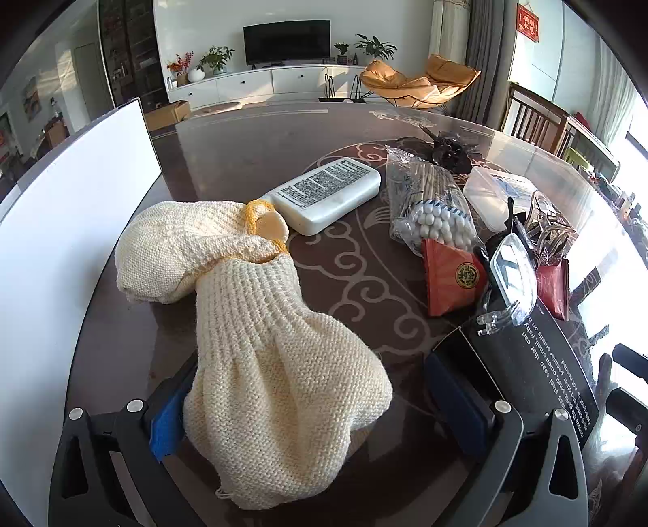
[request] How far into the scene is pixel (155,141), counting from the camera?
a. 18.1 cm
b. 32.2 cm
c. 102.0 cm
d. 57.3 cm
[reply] b
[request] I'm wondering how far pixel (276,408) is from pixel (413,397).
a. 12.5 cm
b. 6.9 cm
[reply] b
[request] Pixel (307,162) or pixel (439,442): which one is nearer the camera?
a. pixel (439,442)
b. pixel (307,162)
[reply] a
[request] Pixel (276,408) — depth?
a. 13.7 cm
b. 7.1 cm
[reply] b
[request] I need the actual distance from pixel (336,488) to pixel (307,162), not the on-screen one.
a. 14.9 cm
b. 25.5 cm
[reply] b
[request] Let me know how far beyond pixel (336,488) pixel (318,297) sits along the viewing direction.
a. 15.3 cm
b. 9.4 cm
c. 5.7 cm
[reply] c
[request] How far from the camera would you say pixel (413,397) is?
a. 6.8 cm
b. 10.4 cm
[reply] b
